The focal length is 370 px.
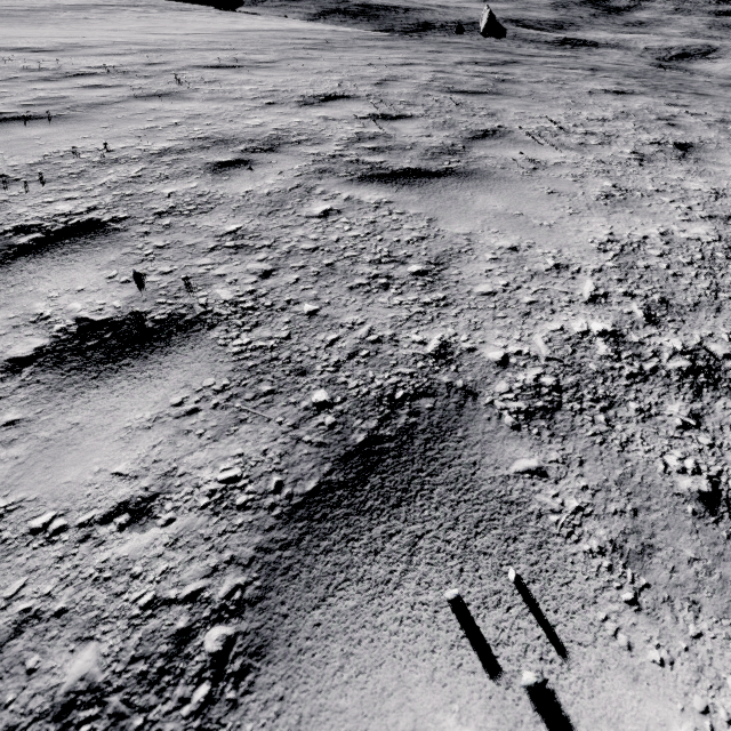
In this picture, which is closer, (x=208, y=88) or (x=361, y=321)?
(x=361, y=321)

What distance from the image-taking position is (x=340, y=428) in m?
1.21

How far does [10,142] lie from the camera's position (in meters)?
3.14

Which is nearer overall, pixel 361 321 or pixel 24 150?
pixel 361 321

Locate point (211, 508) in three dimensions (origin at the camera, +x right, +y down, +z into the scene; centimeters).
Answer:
(-43, 40, 102)

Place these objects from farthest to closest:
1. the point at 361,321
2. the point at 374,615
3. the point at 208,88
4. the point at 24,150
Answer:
1. the point at 208,88
2. the point at 24,150
3. the point at 361,321
4. the point at 374,615

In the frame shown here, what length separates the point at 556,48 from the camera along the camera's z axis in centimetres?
6950

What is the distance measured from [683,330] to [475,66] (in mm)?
9185

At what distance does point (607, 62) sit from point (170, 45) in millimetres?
13543

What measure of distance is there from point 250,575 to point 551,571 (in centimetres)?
76

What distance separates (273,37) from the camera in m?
11.0

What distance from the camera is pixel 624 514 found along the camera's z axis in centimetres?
104

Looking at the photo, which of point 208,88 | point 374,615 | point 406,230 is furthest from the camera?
point 208,88

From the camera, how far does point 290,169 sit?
9.27 ft

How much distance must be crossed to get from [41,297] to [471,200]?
252cm

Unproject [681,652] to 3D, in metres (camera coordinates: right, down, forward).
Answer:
(0.71, 0.65, 0.82)

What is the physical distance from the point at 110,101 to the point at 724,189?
6418 millimetres

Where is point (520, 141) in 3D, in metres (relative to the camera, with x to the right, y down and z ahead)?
(1.62, -2.36, 3.84)

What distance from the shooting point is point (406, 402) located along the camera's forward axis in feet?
4.26

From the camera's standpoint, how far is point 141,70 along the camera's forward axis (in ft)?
19.6

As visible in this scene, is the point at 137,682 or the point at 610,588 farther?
the point at 610,588

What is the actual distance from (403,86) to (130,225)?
5324 millimetres

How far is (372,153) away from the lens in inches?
128
